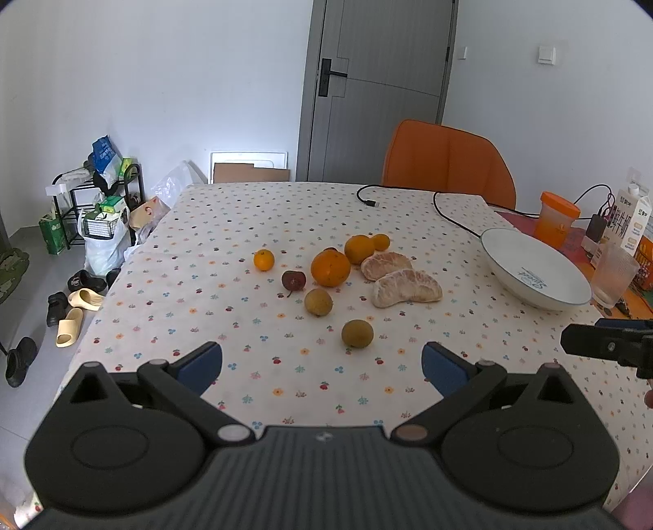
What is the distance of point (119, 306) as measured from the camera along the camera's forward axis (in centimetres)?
27.1

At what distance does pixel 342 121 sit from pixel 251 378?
67.50 inches

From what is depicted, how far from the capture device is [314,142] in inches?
66.33

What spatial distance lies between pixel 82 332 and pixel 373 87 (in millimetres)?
2028

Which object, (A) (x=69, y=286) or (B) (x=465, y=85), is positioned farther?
(B) (x=465, y=85)

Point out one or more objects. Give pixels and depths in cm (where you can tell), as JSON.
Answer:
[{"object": "milk carton", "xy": [631, 220]}, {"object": "dark plum", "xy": [293, 279], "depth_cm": 32.0}, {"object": "white bowl", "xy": [543, 285]}, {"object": "glass", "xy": [614, 275]}, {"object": "orange chair", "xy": [447, 163], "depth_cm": 86.3}, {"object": "black cable", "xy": [442, 215]}]

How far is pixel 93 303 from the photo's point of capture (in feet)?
3.979

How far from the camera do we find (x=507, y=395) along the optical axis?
0.078 m

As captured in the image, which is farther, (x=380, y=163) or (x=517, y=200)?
(x=380, y=163)

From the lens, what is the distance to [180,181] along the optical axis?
4.825ft

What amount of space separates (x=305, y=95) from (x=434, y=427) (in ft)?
5.887

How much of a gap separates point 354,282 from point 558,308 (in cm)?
27.9

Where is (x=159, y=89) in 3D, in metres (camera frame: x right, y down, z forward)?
(-0.963, -1.064, 1.338)

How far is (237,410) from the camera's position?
0.671 feet

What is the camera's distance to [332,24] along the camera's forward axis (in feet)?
4.211

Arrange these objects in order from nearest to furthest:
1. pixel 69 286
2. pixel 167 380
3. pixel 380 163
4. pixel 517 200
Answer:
pixel 167 380, pixel 517 200, pixel 69 286, pixel 380 163

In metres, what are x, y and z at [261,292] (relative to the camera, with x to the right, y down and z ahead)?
(-0.068, 0.021, 0.322)

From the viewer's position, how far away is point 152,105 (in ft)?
4.540
